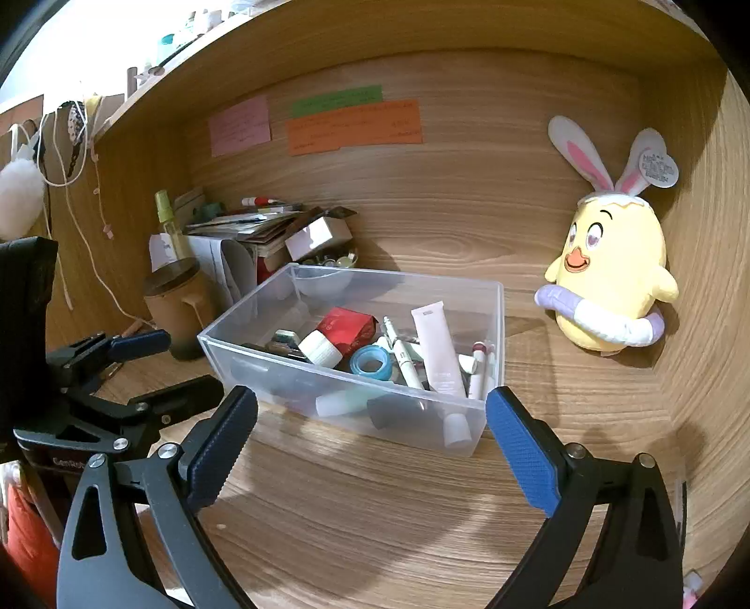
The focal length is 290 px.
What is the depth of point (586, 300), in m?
0.214
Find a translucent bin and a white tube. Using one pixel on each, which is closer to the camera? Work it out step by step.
Translucent bin: at (298, 297), depth ≈ 37.6 cm
White tube: at (441, 362), depth ≈ 24.3 cm
Depths: 24.3 < 37.6
Closer: white tube
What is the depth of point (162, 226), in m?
0.318
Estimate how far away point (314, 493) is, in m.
0.182
